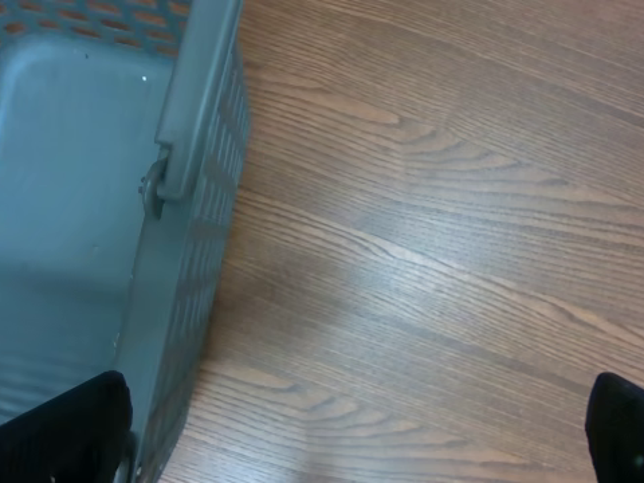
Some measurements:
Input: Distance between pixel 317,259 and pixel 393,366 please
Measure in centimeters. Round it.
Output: Roughly 13 centimeters.
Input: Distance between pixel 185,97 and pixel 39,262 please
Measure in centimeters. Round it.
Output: Roughly 35 centimeters.
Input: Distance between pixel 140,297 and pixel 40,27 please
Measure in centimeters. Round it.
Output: Roughly 37 centimeters.
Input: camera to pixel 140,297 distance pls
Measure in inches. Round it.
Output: The depth is 6 inches.
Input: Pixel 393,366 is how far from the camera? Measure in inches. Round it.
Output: Looks like 17 inches.
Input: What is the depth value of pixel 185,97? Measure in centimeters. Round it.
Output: 15 centimeters, roughly.
